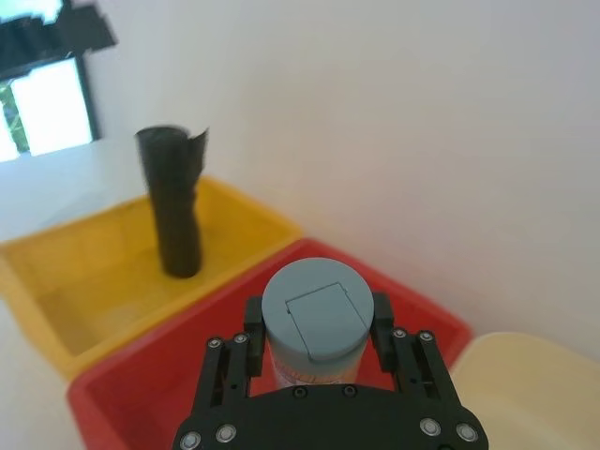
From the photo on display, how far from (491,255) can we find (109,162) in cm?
60.6

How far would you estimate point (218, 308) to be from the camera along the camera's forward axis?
1.007 feet

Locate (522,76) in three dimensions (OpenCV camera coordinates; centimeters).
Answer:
(16.5, -11.0, 27.1)

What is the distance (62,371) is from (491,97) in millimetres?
369

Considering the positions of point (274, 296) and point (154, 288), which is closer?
point (274, 296)

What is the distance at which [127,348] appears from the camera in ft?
0.84

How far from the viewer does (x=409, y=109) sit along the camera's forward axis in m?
0.34

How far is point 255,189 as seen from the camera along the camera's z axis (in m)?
0.53

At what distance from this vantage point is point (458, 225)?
34.9cm

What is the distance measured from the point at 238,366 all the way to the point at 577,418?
11.83 inches

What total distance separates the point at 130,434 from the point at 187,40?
0.47m

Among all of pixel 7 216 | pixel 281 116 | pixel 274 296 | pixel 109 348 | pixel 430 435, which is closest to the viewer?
pixel 430 435

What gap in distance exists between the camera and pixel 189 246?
394mm

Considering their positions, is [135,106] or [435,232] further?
[135,106]

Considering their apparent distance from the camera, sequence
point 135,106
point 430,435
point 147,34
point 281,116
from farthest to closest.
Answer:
point 135,106
point 147,34
point 281,116
point 430,435

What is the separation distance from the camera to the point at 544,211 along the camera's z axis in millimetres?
296

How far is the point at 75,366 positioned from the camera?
0.790 feet

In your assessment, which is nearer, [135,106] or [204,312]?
[204,312]

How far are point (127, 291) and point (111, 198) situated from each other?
0.697 feet

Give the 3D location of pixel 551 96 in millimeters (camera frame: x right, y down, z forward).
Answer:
(182, -93, 265)

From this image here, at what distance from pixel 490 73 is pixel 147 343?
0.33 metres

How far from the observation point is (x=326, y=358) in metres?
0.14

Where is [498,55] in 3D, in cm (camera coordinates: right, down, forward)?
(14.9, -12.7, 27.6)
